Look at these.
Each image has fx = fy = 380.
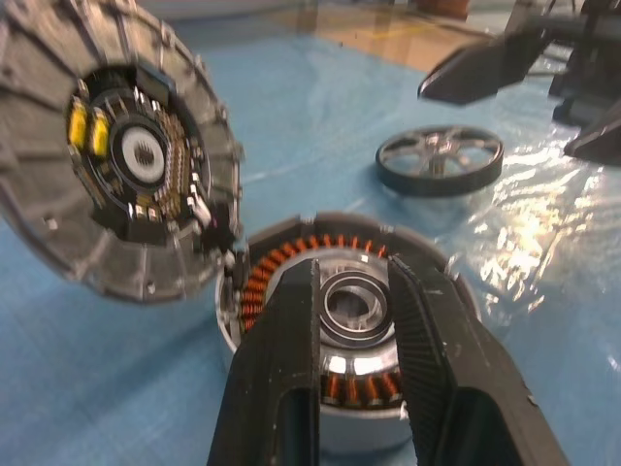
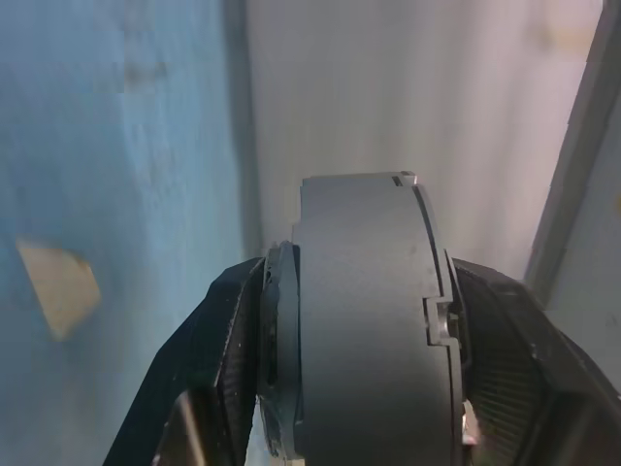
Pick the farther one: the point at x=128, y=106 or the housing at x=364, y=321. The point at x=128, y=106 is the more distant one.
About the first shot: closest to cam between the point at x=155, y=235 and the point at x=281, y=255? It looks like the point at x=155, y=235 is nearer.
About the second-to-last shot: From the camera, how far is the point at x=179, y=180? That's 0.134 metres.
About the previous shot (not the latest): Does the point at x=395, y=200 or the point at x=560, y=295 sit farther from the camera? The point at x=395, y=200 is deeper.
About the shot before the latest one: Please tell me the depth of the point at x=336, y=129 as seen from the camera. Roughly 0.333 metres from the viewpoint.
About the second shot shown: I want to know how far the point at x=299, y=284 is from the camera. That's 0.077 metres.
